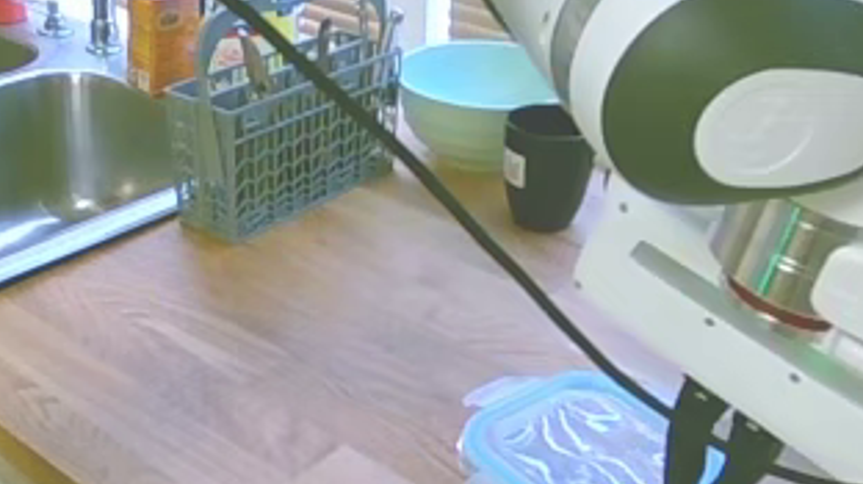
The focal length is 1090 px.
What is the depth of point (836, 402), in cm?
45.9
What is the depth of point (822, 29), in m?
0.336
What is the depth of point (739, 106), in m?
0.345
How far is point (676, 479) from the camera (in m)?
0.554
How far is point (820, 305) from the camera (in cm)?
42.7
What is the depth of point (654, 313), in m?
0.522
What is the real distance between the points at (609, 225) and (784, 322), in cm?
10.0
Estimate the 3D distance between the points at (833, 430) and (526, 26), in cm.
21.9
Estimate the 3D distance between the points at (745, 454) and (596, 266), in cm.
11.3
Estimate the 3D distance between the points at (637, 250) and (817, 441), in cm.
11.6
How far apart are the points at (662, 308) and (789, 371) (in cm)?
6.6
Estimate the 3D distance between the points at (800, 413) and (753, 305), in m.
0.056
